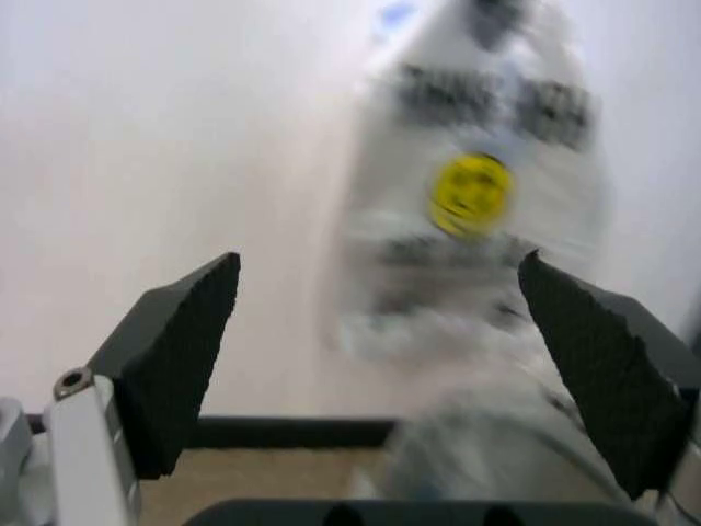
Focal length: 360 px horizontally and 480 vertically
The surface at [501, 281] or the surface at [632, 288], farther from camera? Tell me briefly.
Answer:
Farther: the surface at [632, 288]
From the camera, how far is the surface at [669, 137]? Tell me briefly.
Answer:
Close to 49 centimeters.
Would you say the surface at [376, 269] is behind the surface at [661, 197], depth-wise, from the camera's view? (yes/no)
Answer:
no
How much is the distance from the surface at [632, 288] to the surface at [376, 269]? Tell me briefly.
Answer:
Around 45 centimeters, point to point.
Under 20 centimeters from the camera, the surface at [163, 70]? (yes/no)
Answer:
no
